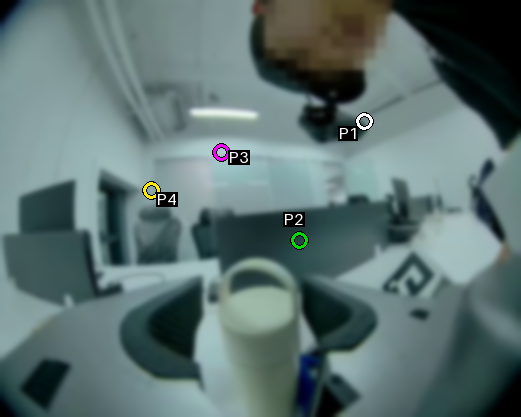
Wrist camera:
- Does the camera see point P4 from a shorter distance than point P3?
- Yes.
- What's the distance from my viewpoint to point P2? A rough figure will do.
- 0.4 m.
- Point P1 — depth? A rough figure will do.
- 3.0 m.
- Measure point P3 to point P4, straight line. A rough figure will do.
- 1.6 m.
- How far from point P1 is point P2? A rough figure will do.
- 4.6 m.
